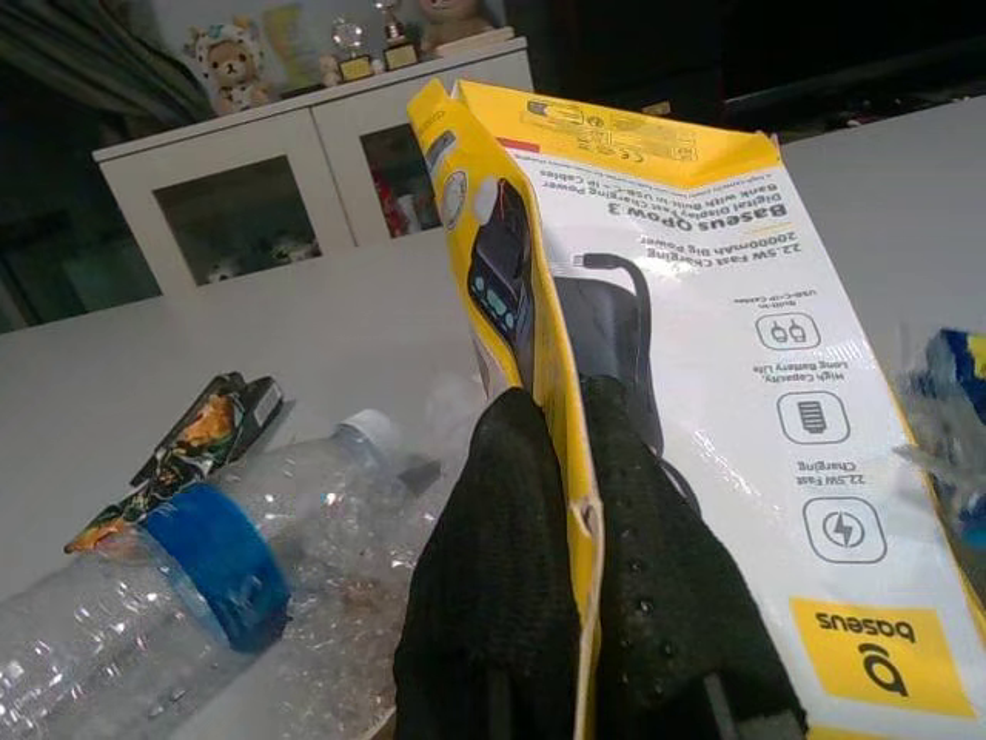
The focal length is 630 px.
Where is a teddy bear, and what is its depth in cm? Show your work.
Position in the image: (227, 53)
Endpoints: (201, 73), (263, 58)
Apparent span = sqrt((263 - 201)^2 + (73 - 58)^2) = 64 px
Physical span ≈ 12.3 cm
Distance = focal length * physical span / apparent span = 630 * 12.3 / 64 = 121.1 cm
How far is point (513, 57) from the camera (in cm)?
100.1
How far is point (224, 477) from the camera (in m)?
0.215
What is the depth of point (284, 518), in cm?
20.2
